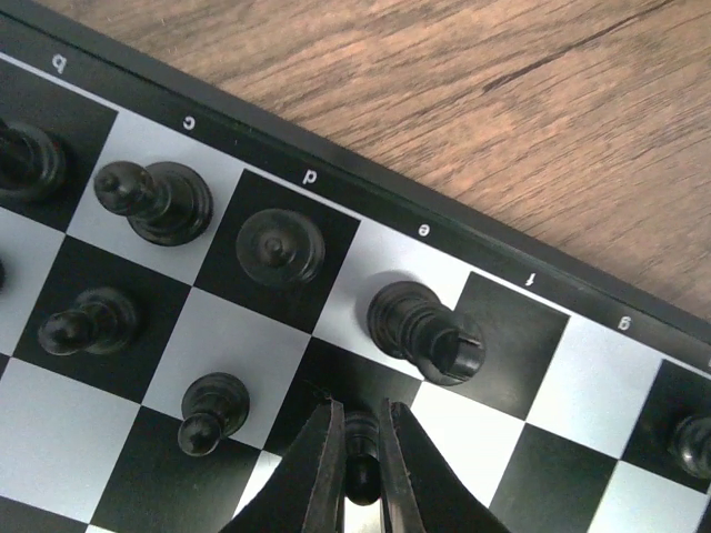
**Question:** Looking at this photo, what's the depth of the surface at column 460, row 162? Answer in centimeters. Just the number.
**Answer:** 13.1

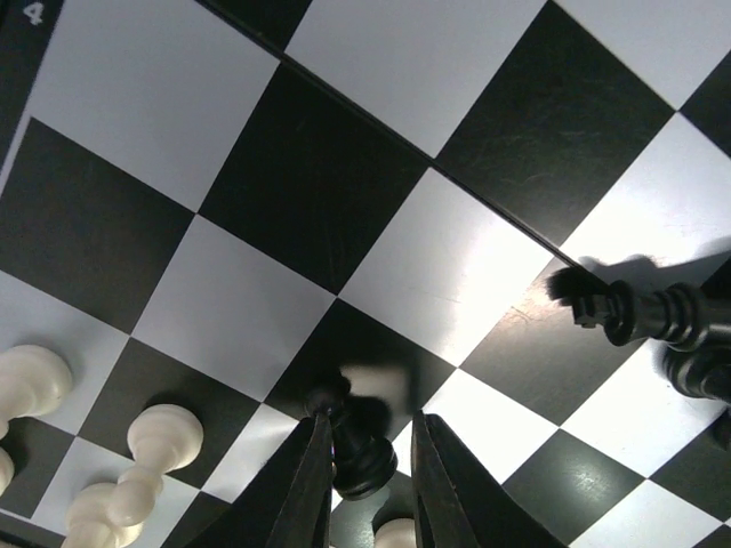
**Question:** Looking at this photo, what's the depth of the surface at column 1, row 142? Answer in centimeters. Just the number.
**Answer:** 7.9

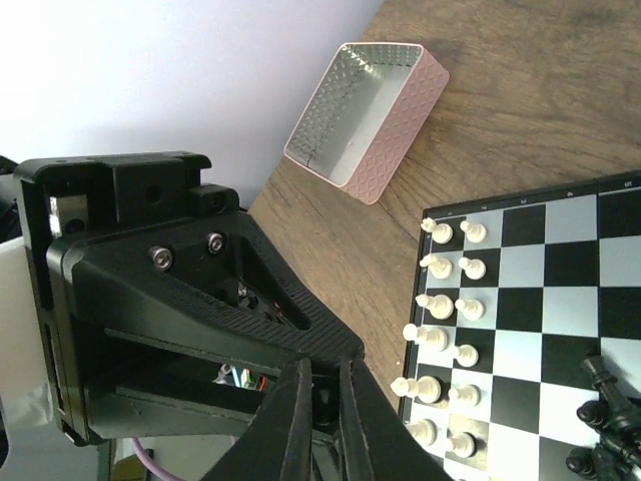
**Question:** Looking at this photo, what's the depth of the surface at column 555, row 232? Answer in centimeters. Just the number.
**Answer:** 27.4

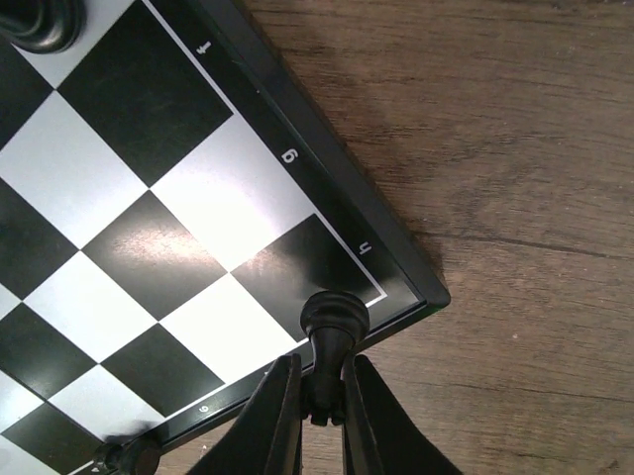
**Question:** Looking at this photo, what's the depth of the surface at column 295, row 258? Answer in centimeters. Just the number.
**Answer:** 10.9

